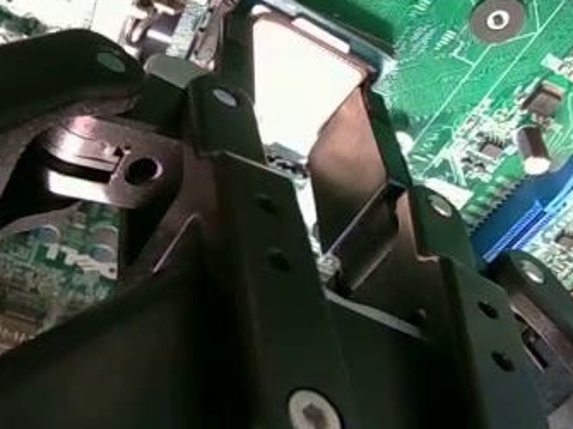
[request] How far away does the spot at pixel <151, 200> sit from the point where this was shot?
[reply] approximately 0.112 m
[request] How far away does the spot at pixel <163, 428> sit from the point where this was shot?
[reply] approximately 0.066 m
[request] How far away does the spot at pixel <12, 284> sit from the point where this was shot?
[reply] approximately 0.213 m
[request] How far away does the spot at pixel <556, 272> sit from the point where this was shot?
[reply] approximately 0.204 m
